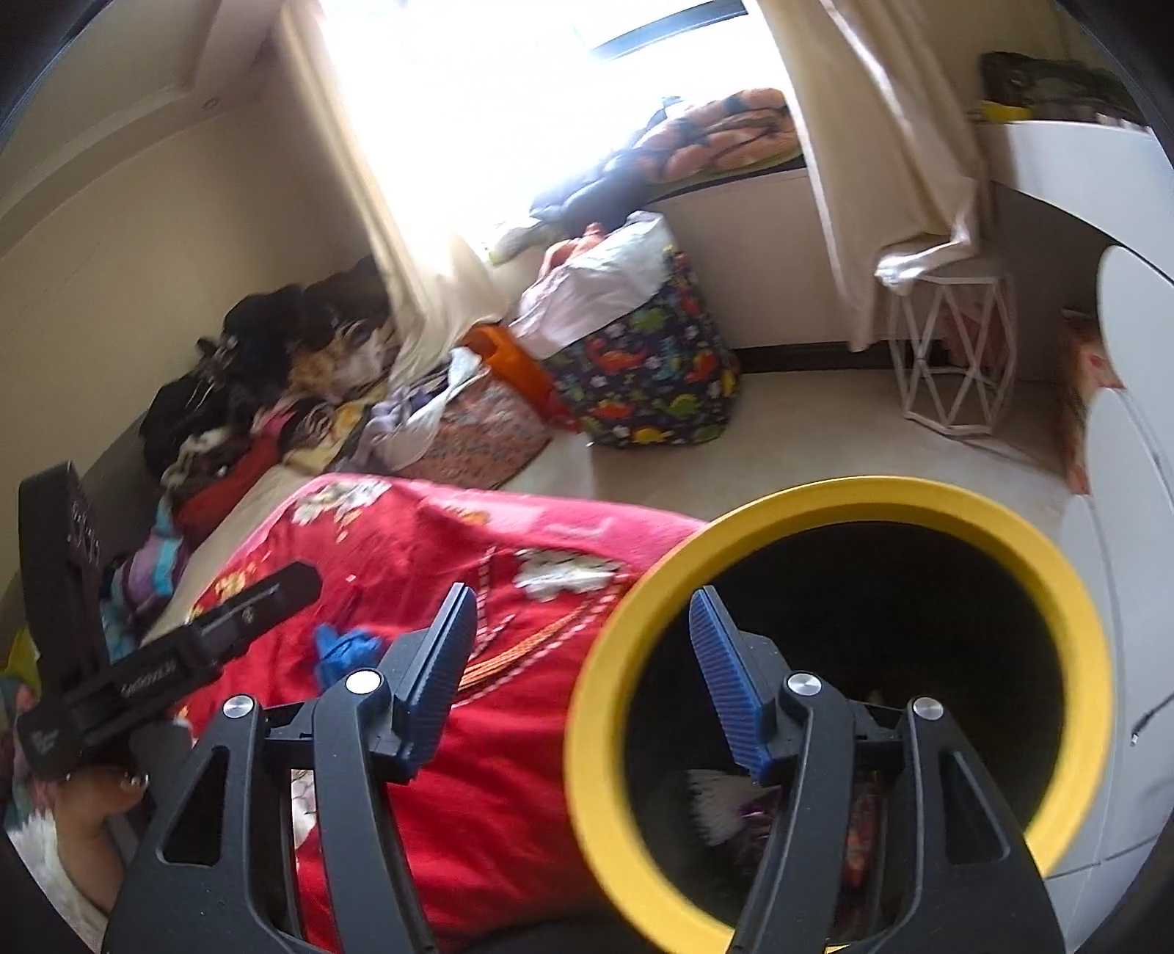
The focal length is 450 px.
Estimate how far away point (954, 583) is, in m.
0.196
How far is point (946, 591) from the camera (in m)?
0.203
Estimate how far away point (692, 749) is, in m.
0.254
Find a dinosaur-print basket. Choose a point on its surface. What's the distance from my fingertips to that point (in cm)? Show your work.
Where the fingertips would meet: pixel (588, 607), depth ≈ 12.9 cm
Dinosaur-print basket: pixel (654, 376), depth ≈ 111.9 cm
Ahead = object depth − fingertip depth = 111.9 − 12.9 = 99.0 cm
Right of the fingertips ≈ 17.6 cm
Down from the fingertips ≈ -31.1 cm
Distance = √(ahead² + right² + down²) = √(99.0² + 17.6² + (-31.1)²) = 105.3 cm
